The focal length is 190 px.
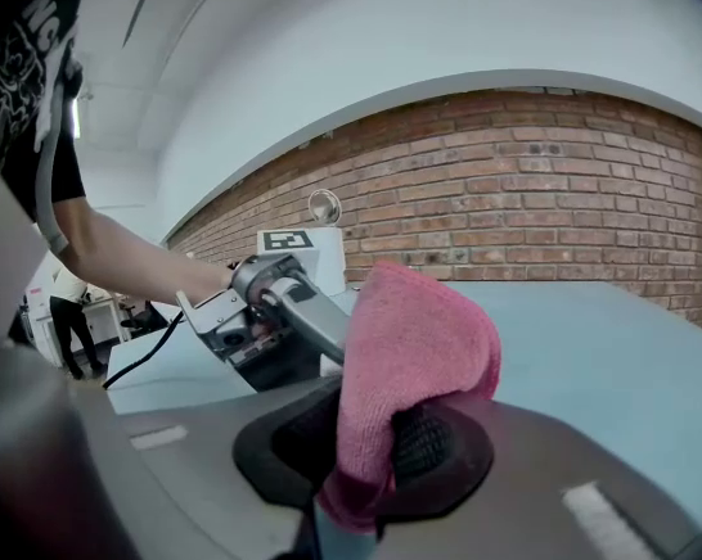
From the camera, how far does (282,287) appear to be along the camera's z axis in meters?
0.164

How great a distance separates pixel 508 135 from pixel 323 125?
0.685m

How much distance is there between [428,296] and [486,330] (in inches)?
1.36

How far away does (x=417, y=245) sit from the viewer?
2.166ft

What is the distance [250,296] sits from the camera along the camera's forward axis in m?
0.164

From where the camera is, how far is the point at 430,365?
0.077 m

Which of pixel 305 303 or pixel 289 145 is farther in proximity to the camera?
pixel 289 145

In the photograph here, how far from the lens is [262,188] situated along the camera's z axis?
103.9cm

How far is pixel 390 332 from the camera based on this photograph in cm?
9.1

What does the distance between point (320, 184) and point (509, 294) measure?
2.737 ft

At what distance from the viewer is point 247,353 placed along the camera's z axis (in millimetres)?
167

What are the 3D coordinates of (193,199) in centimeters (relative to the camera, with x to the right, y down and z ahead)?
(-133.0, -66.7, 134.0)

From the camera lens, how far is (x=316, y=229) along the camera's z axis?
0.577 meters

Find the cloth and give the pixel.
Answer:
(412, 367)

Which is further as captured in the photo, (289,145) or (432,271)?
(289,145)

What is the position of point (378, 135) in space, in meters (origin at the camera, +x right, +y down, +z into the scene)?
(0.099, -0.566, 0.653)

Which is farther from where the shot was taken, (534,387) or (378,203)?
(378,203)
